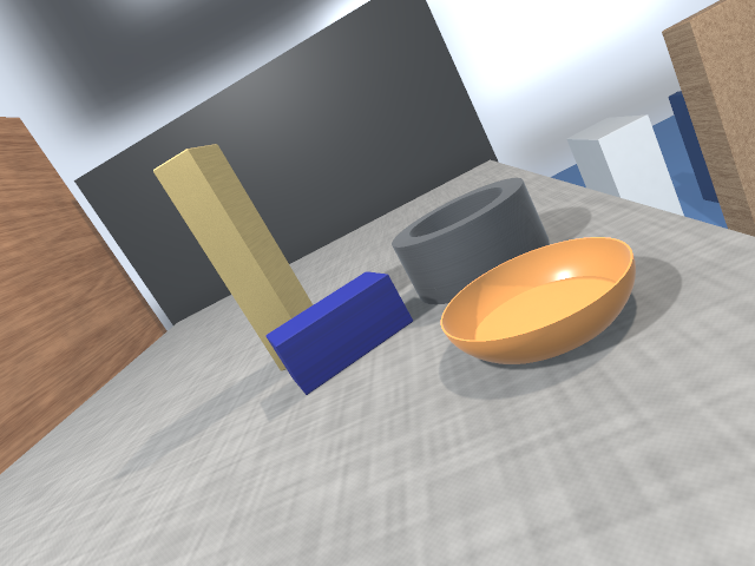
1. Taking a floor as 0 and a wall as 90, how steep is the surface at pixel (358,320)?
90 deg.
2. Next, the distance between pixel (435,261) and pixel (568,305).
10.3 cm.
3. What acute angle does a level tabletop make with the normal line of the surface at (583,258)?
28 deg.
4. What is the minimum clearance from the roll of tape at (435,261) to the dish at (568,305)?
2.6 cm.
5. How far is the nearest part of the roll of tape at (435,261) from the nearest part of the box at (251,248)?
8.8 cm.
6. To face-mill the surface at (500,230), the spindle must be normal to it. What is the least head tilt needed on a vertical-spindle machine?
90 deg.
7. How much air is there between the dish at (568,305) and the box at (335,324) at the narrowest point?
6.0 cm.
